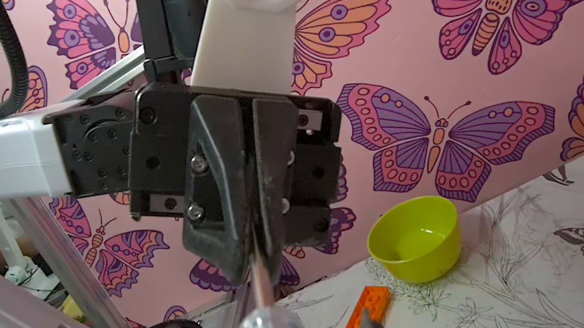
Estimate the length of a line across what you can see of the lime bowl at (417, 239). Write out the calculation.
Real span ≈ 10.5 cm
Edge pixels: (402, 203), (431, 281)
Apparent span = sqrt((431 - 402)^2 + (281 - 203)^2) = 83 px
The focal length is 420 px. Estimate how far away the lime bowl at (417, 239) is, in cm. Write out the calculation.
Distance from the camera = focal length * real span / apparent span = 420 * 10.5 / 83 = 53.1 cm
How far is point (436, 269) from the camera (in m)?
0.458
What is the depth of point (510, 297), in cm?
40.6
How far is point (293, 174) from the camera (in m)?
0.208
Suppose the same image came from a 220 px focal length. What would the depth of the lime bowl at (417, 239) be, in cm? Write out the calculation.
Distance from the camera = focal length * real span / apparent span = 220 * 10.5 / 83 = 27.8 cm
